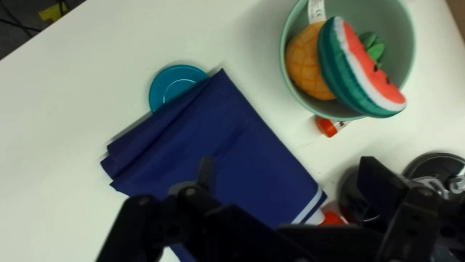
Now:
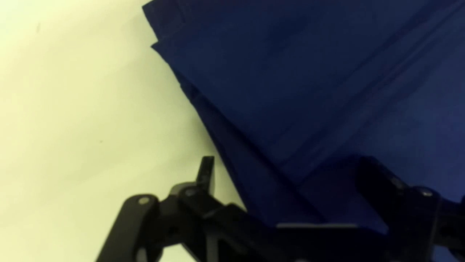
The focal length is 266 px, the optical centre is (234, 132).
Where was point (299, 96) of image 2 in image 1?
[170, 187]
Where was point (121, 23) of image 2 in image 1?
[88, 159]
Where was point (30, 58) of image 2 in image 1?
[46, 179]
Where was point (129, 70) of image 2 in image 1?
[96, 179]
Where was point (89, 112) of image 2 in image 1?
[79, 199]
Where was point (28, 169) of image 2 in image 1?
[53, 227]
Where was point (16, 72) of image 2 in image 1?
[40, 186]
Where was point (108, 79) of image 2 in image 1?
[86, 184]
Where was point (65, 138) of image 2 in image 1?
[70, 211]
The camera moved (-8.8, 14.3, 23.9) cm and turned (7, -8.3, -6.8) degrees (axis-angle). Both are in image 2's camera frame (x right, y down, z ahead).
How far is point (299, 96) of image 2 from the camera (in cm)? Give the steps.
Same point in image 1: (170, 187)
Lens distortion: small
With the camera's turn undone = (170, 187) rotated by (-7, 8.3, 6.8) degrees = (200, 214)
Parallax in y = 214 - 96 = 118 px
Pixels from centre = 214 - 132 = 82 px
Depth = (focal length * move down - pixels from centre * move ahead) / parallax = (266 * 14.3 - 82 * 23.9) / 118 = (3803.8 - 1959.8) / 118 = 1844 / 118 = 15.6 cm
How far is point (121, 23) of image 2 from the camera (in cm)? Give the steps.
Same point in image 1: (88, 159)
Lens distortion: small
With the camera's turn undone = (88, 159) rotated by (-7, 8.3, 6.8) degrees = (129, 175)
Parallax in y = 175 - 23 = 152 px
Pixels from centre = 175 - 132 = 43 px
Depth = (focal length * move down - pixels from centre * move ahead) / parallax = (266 * 14.3 - 43 * 23.9) / 152 = (3803.8 - 1027.7) / 152 = 2776.1 / 152 = 18.3 cm
